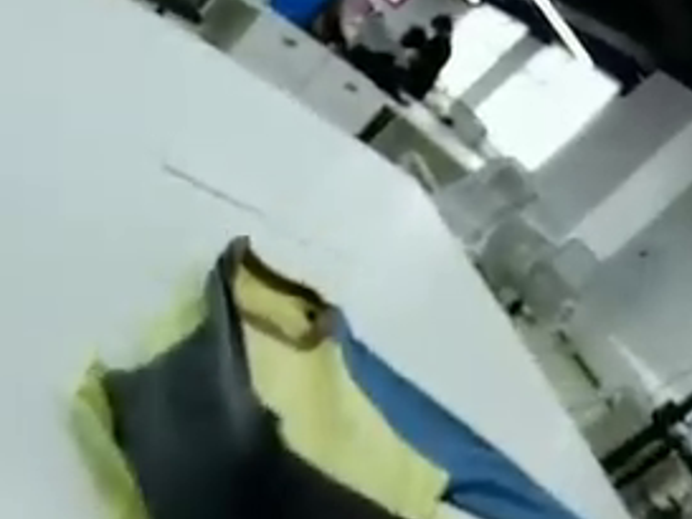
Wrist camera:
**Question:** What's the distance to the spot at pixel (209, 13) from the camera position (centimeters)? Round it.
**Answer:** Maybe 305 centimeters.

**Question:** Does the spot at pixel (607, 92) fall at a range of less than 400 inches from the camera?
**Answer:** yes

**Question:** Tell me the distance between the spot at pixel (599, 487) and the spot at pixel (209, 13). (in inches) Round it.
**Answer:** approx 129 inches

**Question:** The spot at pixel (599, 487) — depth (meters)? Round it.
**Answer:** Roughly 0.70 meters.

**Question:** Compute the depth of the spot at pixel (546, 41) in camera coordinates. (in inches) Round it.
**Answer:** Looks like 218 inches.

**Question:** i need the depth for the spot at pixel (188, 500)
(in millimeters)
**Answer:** Around 234 millimeters.

